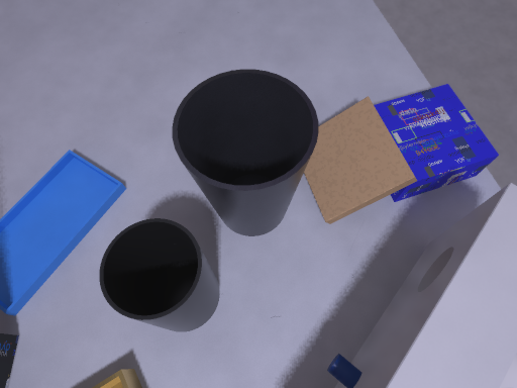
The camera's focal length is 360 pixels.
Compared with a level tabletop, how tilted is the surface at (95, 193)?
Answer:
0°
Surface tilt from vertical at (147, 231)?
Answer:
0°
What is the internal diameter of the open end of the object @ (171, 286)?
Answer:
50 millimeters
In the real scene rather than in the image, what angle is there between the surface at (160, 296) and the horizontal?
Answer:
0°
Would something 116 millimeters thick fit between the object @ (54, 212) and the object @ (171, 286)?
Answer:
nope
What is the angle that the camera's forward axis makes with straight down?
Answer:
25°
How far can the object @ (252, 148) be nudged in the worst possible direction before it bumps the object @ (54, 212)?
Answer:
79 millimeters
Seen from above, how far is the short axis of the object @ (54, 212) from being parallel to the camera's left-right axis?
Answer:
35°
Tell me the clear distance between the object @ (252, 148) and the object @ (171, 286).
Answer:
24 millimeters
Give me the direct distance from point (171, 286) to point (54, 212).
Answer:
120 millimeters
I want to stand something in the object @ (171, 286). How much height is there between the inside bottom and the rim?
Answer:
85 millimeters
